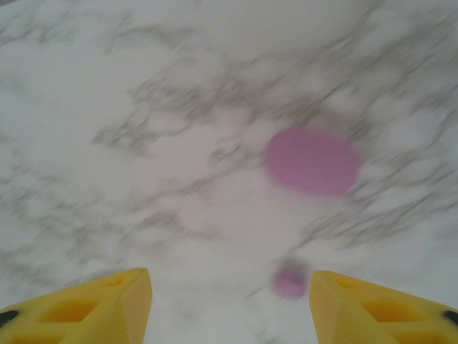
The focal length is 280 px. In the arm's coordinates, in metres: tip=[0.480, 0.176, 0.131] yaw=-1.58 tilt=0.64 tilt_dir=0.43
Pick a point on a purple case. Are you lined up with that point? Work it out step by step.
Purple case: pixel (312, 161)
Spot straight below the gripper: (280, 239)
Gap right in the image ~ 0.025 m
Gap up in the image ~ 0.051 m
Image right, in the arm's axes = (cos(yaw), sin(yaw)) = (cos(-1.58), sin(-1.58)) = (-0.009, -1.000)
Image up, in the arm's axes = (-sin(yaw), cos(yaw)) = (1.000, -0.009)
Move = gap right * image right + gap up * image up = 0.025 * (-0.009, -1.000) + 0.051 * (1.000, -0.009) = (0.051, -0.025) m
Target = tip + move = (0.480, 0.176) + (0.051, -0.025) = (0.531, 0.151) m
Distance to move = sqrt(0.051**2 + (-0.025)**2) = 0.057 m
Lined up (within 0.02 m)? 0.057 >= 0.02, so no
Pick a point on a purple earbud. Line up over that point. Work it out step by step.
Purple earbud: pixel (290, 282)
Spot straight below the gripper: (280, 239)
Gap right in the image ~ 0.007 m
Gap up in the image ~ -0.027 m
Image right, in the arm's axes = (cos(yaw), sin(yaw)) = (cos(-1.58), sin(-1.58)) = (-0.009, -1.000)
Image up, in the arm's axes = (-sin(yaw), cos(yaw)) = (1.000, -0.009)
Move = gap right * image right + gap up * image up = 0.007 * (-0.009, -1.000) + (-0.027) * (1.000, -0.009) = (-0.027, -0.007) m
Target = tip + move = (0.480, 0.176) + (-0.027, -0.007) = (0.453, 0.169) m
Distance to move = sqrt((-0.027)**2 + (-0.007)**2) = 0.028 m
Already lined up (within 0.02 m)? 0.028 >= 0.02, so no
